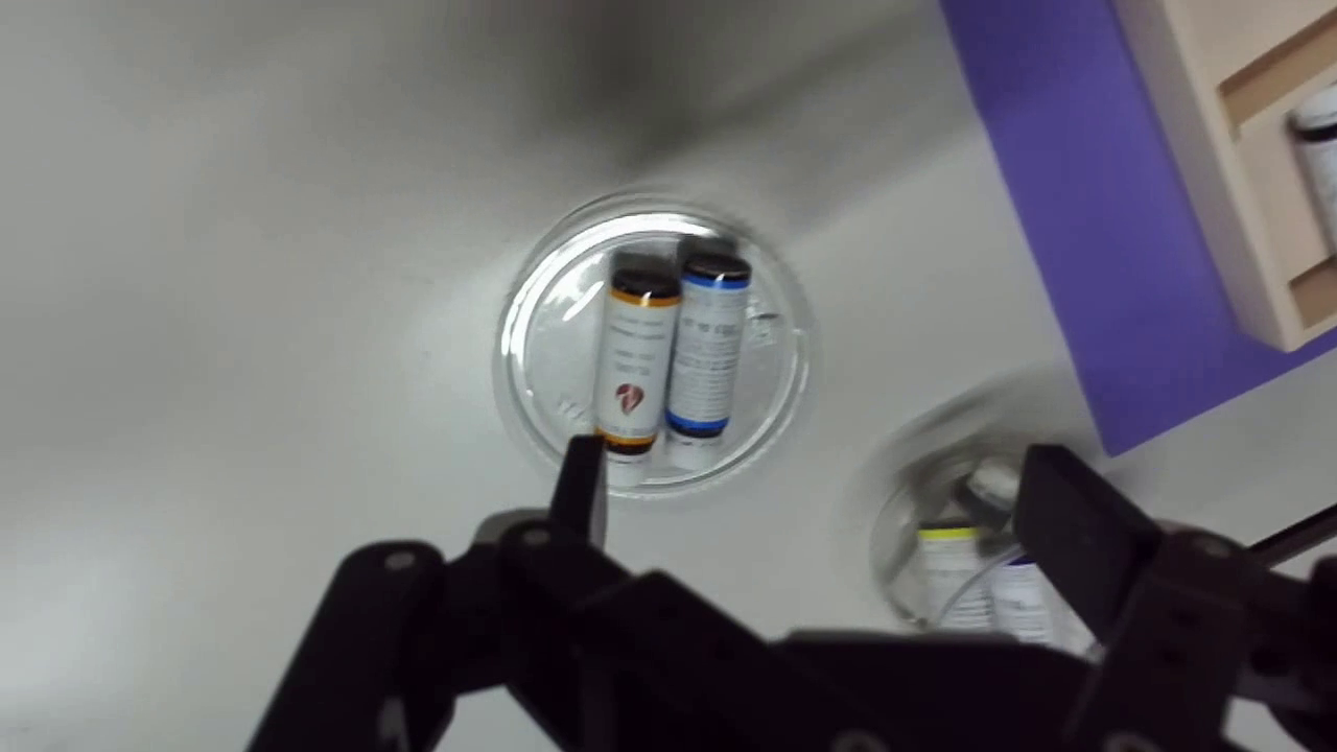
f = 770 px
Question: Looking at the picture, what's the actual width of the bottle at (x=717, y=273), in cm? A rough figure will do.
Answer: around 2 centimeters

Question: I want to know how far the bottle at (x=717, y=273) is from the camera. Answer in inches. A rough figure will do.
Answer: around 10 inches

